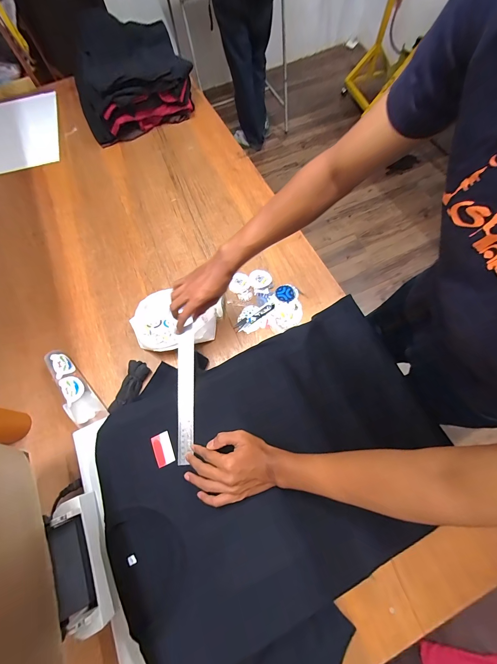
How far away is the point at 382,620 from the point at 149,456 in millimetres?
499

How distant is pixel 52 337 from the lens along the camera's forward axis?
691 mm

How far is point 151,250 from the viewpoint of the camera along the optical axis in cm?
78.3

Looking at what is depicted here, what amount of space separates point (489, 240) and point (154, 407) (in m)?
0.56

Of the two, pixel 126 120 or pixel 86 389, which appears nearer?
pixel 86 389

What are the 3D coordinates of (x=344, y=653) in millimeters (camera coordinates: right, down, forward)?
(162, 541, 456)

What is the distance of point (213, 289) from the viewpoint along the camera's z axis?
52.1cm

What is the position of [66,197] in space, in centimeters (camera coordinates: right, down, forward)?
(-57.4, -42.4, 85.5)

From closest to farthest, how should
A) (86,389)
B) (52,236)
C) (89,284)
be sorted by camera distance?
(86,389)
(89,284)
(52,236)

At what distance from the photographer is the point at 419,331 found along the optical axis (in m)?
0.51

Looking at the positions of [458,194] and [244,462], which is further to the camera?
[244,462]

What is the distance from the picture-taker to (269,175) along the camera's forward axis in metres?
1.96

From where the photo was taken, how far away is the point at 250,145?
6.754 ft

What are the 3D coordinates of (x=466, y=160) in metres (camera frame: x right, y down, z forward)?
(0.211, -0.167, 0.263)

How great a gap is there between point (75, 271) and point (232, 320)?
47.0 cm

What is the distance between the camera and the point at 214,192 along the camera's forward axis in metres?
0.86

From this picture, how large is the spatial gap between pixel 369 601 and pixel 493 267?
1.968 feet

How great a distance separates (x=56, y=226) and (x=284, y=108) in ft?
7.17

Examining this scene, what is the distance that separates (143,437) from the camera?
1.653 ft

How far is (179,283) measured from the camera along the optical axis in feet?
1.82

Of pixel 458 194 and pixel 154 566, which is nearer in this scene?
pixel 458 194

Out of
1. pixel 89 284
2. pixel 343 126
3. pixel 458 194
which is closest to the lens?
pixel 458 194

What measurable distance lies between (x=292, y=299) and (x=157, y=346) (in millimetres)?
360
